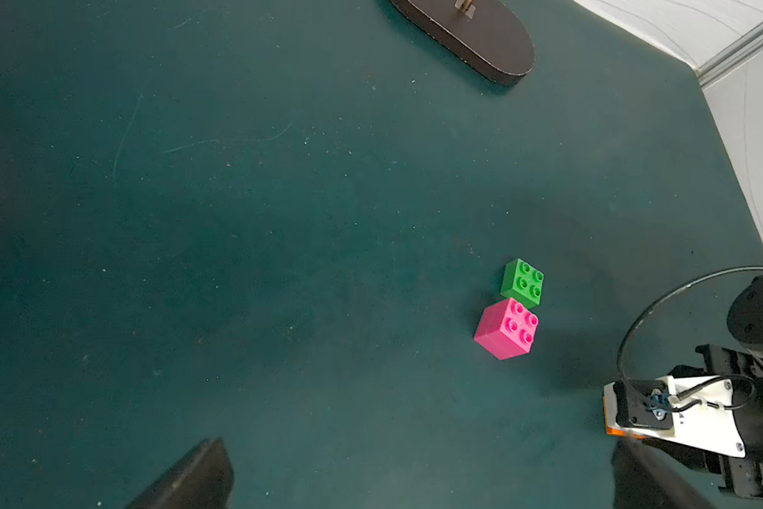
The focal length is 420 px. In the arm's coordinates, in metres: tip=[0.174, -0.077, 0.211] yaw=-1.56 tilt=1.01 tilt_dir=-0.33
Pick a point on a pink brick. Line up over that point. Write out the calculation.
Pink brick: pixel (508, 329)
Going straight down, the gripper lands at: (270, 455)
Offset right in the image ≈ 0.161 m
Offset up in the image ≈ 0.082 m
Image right, in the arm's axes = (cos(yaw), sin(yaw)) = (cos(-1.56), sin(-1.56)) = (0.011, -1.000)
Image up, in the arm's axes = (-sin(yaw), cos(yaw)) = (1.000, 0.011)
Move = offset right * image right + offset up * image up = 0.161 * (0.011, -1.000) + 0.082 * (1.000, 0.011) = (0.084, -0.160) m
New position = tip + move = (0.174, -0.077) + (0.084, -0.160) = (0.258, -0.237) m
Distance to move = sqrt(0.084^2 + (-0.160)^2) = 0.181 m
Already lined up (within 0.02 m)? 0.181 >= 0.02, so no
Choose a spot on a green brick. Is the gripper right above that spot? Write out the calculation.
Green brick: pixel (522, 282)
Going straight down, the gripper lands at: (270, 455)
Offset right in the image ≈ 0.195 m
Offset up in the image ≈ 0.130 m
Image right, in the arm's axes = (cos(yaw), sin(yaw)) = (cos(-1.56), sin(-1.56)) = (0.011, -1.000)
Image up, in the arm's axes = (-sin(yaw), cos(yaw)) = (1.000, 0.011)
Move = offset right * image right + offset up * image up = 0.195 * (0.011, -1.000) + 0.130 * (1.000, 0.011) = (0.132, -0.194) m
New position = tip + move = (0.174, -0.077) + (0.132, -0.194) = (0.306, -0.271) m
Distance to move = sqrt(0.132^2 + (-0.194)^2) = 0.235 m
Lined up (within 0.02 m)? 0.235 >= 0.02, so no
